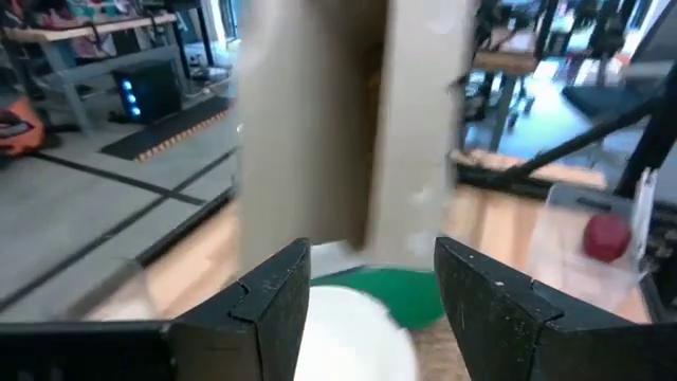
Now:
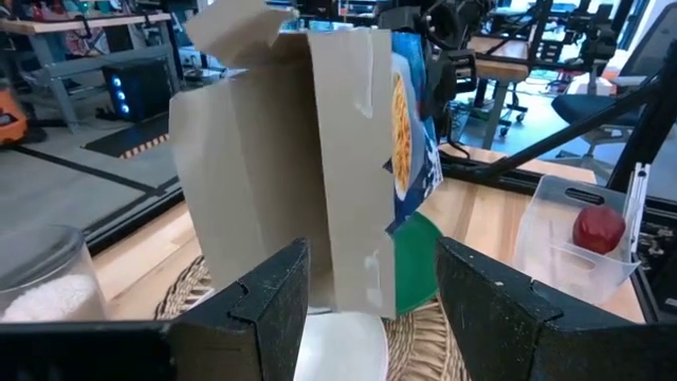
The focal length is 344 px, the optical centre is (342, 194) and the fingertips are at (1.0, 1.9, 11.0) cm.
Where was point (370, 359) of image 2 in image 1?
[396, 366]
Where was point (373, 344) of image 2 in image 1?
[399, 352]
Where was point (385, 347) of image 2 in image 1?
[412, 356]
